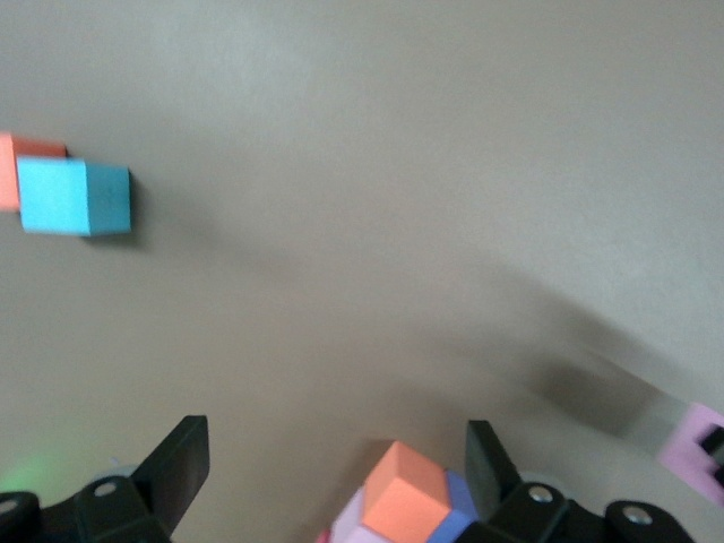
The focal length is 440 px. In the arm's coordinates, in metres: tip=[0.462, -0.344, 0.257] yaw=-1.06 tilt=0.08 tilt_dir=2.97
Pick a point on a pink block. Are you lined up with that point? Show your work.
Pink block: at (697, 423)
Going straight down, the gripper lands at: (369, 299)
Offset right in the picture ≈ 0.228 m
Offset up in the picture ≈ -0.065 m
Picture right, in the arm's axes = (cos(yaw), sin(yaw)) = (cos(-1.06), sin(-1.06)) = (0.489, -0.872)
Picture up, in the arm's axes = (-sin(yaw), cos(yaw)) = (0.872, 0.489)
Move = offset right · picture right + offset up · picture up = 0.228 · (0.489, -0.872) + (-0.065) · (0.872, 0.489) = (0.055, -0.231) m
New position = tip + move = (0.462, -0.344) + (0.055, -0.231) = (0.517, -0.575) m
Length of the move = √(0.055² + (-0.231)²) = 0.237 m
Lined up (within 0.02 m)? 0.237 ≥ 0.02, so no
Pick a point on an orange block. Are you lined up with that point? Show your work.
Orange block: at (405, 487)
Going straight down, the gripper lands at: (369, 299)
Offset right in the picture ≈ 0.031 m
Offset up in the picture ≈ -0.161 m
Picture right, in the arm's axes = (cos(yaw), sin(yaw)) = (cos(-1.06), sin(-1.06)) = (0.489, -0.872)
Picture up, in the arm's axes = (-sin(yaw), cos(yaw)) = (0.872, 0.489)
Move = offset right · picture right + offset up · picture up = 0.031 · (0.489, -0.872) + (-0.161) · (0.872, 0.489) = (-0.125, -0.106) m
New position = tip + move = (0.462, -0.344) + (-0.125, -0.106) = (0.337, -0.450) m
Length of the move = √((-0.125)² + (-0.106)²) = 0.164 m
Lined up (within 0.02 m)? 0.164 ≥ 0.02, so no
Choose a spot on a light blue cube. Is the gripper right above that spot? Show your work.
Light blue cube: at (74, 197)
Going straight down, the gripper lands at: (369, 299)
Offset right in the picture ≈ -0.245 m
Offset up in the picture ≈ 0.102 m
Picture right, in the arm's axes = (cos(yaw), sin(yaw)) = (cos(-1.06), sin(-1.06)) = (0.489, -0.872)
Picture up, in the arm's axes = (-sin(yaw), cos(yaw)) = (0.872, 0.489)
Move = offset right · picture right + offset up · picture up = -0.245 · (0.489, -0.872) + 0.102 · (0.872, 0.489) = (-0.031, 0.264) m
New position = tip + move = (0.462, -0.344) + (-0.031, 0.264) = (0.431, -0.080) m
Length of the move = √((-0.031)² + 0.264²) = 0.266 m
Lined up (within 0.02 m)? 0.266 ≥ 0.02, so no
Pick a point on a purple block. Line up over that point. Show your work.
Purple block: at (347, 526)
Going straight down, the gripper lands at: (369, 299)
Offset right in the picture ≈ -0.025 m
Offset up in the picture ≈ -0.221 m
Picture right, in the arm's axes = (cos(yaw), sin(yaw)) = (cos(-1.06), sin(-1.06)) = (0.489, -0.872)
Picture up, in the arm's axes = (-sin(yaw), cos(yaw)) = (0.872, 0.489)
Move = offset right · picture right + offset up · picture up = -0.025 · (0.489, -0.872) + (-0.221) · (0.872, 0.489) = (-0.205, -0.086) m
New position = tip + move = (0.462, -0.344) + (-0.205, -0.086) = (0.257, -0.430) m
Length of the move = √((-0.205)² + (-0.086)²) = 0.222 m
Lined up before the move (within 0.02 m)? 0.222 ≥ 0.02, so no
